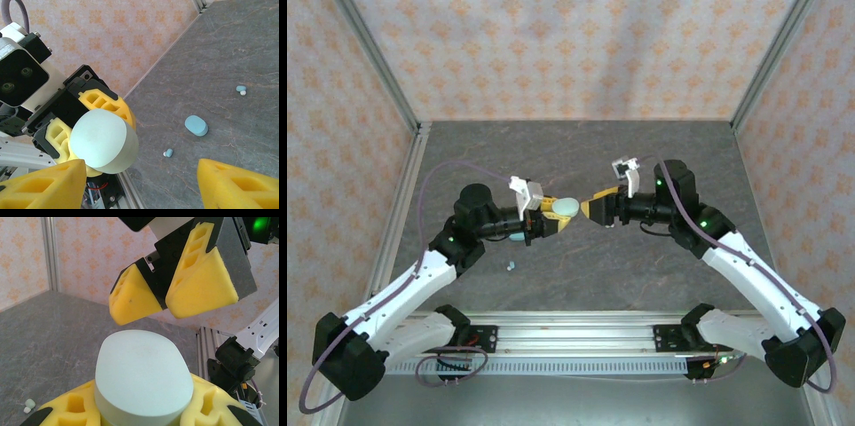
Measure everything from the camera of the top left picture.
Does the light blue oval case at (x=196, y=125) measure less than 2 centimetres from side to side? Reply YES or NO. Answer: NO
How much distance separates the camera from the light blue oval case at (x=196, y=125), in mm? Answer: 415 millimetres
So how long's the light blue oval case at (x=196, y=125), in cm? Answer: 6 centimetres
